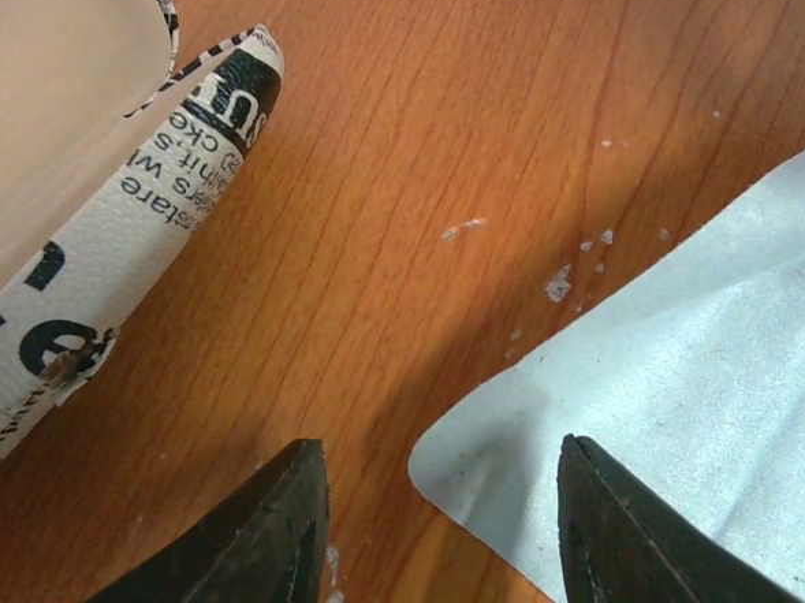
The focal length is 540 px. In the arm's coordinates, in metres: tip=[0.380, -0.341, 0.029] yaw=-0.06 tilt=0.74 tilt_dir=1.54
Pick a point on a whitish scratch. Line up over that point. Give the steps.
Whitish scratch: at (556, 287)
Going straight down, the gripper lands at: (443, 469)
Error right in the picture ≈ 0.026 m
Error up in the picture ≈ 0.039 m
Picture right, in the arm's axes = (cos(yaw), sin(yaw)) = (cos(-0.06), sin(-0.06)) = (0.998, -0.060)
Picture up, in the arm's axes = (-sin(yaw), cos(yaw)) = (0.060, 0.998)
Move = error right × picture right + error up × picture up = 0.026 × (0.998, -0.060) + 0.039 × (0.060, 0.998) = (0.028, 0.037) m
New position = tip + move = (0.380, -0.341) + (0.028, 0.037) = (0.408, -0.304) m
Length of the move = √(0.028² + 0.037²) = 0.046 m
Lined up to begin with (within 0.02 m)? 0.046 ≥ 0.02, so no
